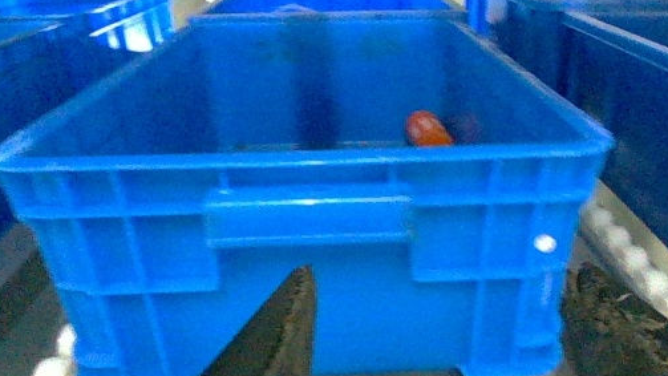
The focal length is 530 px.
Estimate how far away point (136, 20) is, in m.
0.876
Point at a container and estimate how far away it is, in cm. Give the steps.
Pixel: (148, 177)
Opposite edges: (18, 215), (593, 185)
Apparent size = sqrt((593 - 18)**2 + (215 - 185)**2) = 576 px
Actual size ~ 29.8 cm
Depth = focal length * actual size / apparent size = 530 * 29.8 / 576 = 27.4 cm
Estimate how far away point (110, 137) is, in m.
0.381
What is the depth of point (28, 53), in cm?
56.8
